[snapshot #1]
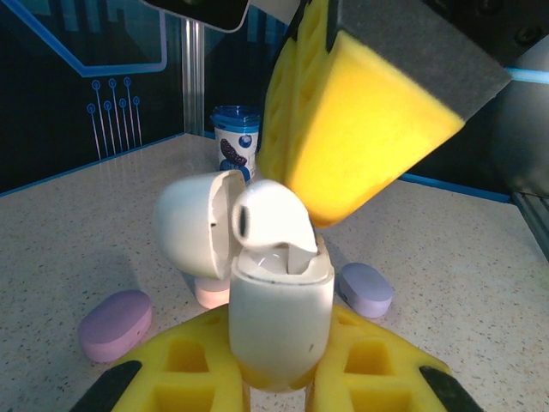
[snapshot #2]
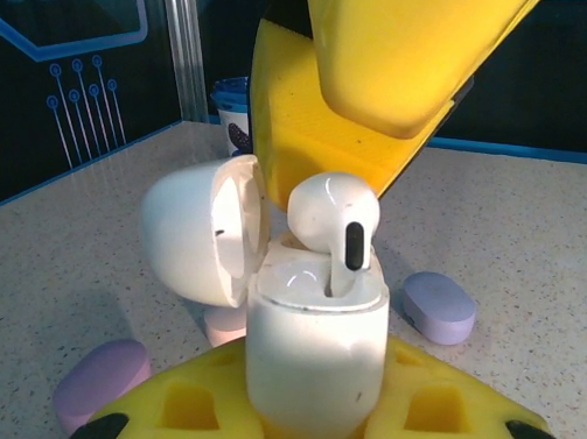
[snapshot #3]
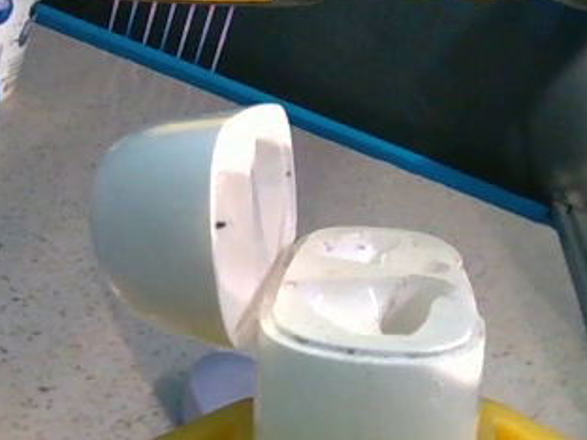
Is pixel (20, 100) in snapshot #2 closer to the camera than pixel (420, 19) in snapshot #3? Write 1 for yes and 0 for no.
1

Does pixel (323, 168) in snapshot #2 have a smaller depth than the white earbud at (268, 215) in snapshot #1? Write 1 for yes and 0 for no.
0

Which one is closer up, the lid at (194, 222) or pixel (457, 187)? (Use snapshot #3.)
The lid at (194, 222)

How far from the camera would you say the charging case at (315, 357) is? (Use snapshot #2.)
2.2 inches

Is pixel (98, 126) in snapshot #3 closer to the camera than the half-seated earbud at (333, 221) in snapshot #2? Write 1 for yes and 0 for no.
0

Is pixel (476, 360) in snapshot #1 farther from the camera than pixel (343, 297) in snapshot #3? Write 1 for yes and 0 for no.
1

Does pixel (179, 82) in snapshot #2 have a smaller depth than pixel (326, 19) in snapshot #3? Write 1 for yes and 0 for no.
0

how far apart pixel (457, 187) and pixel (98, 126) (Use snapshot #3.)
13.5 inches

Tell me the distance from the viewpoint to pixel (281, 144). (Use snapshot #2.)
3.8 inches

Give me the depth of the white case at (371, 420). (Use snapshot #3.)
2.2 inches

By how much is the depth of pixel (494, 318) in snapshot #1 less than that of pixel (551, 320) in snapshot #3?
7.2 inches

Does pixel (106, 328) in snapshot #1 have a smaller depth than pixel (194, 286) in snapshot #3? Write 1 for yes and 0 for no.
0

